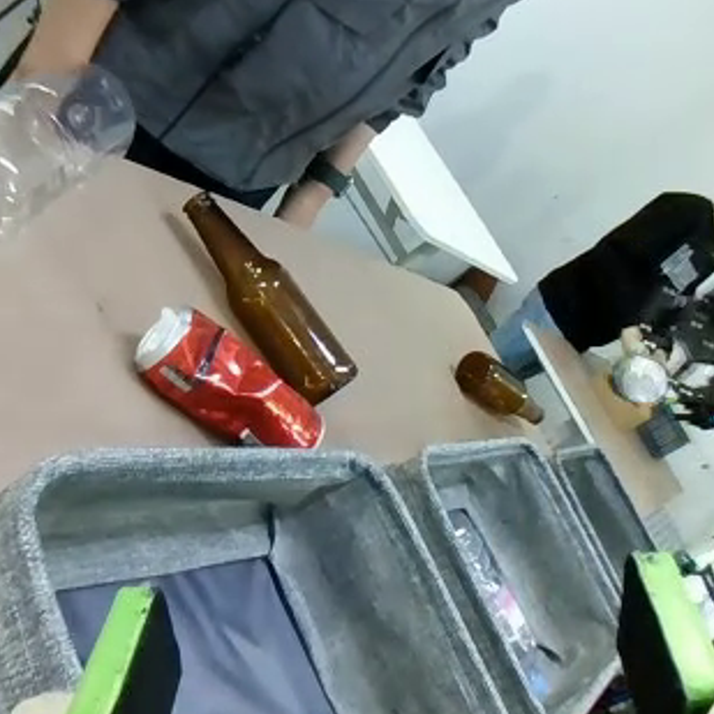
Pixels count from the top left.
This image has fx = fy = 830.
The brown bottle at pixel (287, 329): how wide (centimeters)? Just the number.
5.5
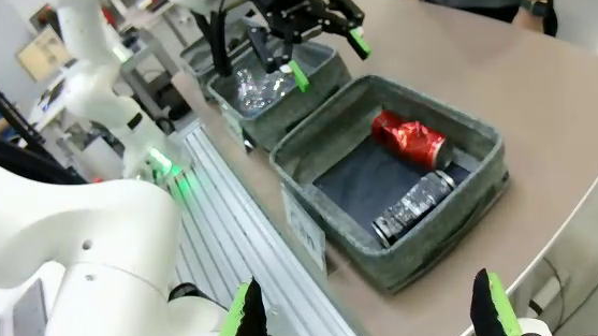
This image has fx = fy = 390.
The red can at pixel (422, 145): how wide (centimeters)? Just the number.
5.5
